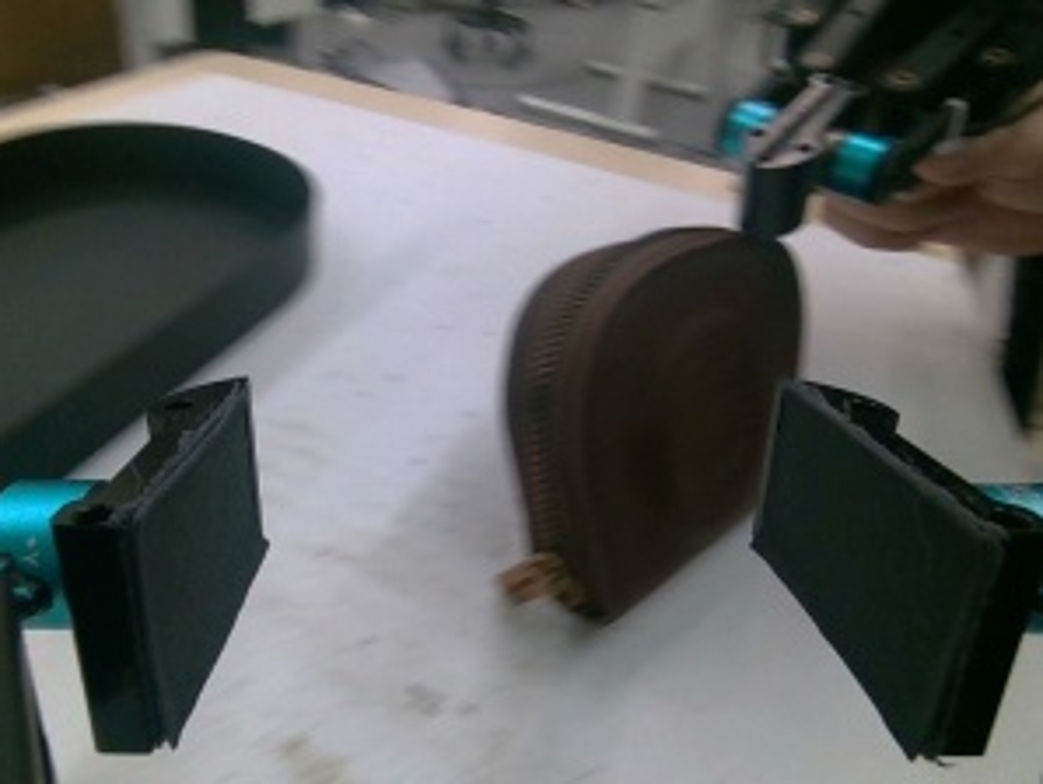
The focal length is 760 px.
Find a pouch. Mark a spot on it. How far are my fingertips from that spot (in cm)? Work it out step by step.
Where the fingertips would meet: at (506, 470), depth ≈ 11.4 cm
Pouch: at (652, 421), depth ≈ 18.9 cm
Ahead = object depth − fingertip depth = 18.9 − 11.4 = 7.5 cm
Right of the fingertips ≈ 4.3 cm
Down from the fingertips ≈ -0.7 cm
Straight-line distance = √(ahead² + right² + down²) = √(7.5² + 4.3² + (-0.7)²) = 8.7 cm
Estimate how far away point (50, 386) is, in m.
0.254
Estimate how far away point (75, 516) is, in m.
0.070
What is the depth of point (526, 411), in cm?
18.1
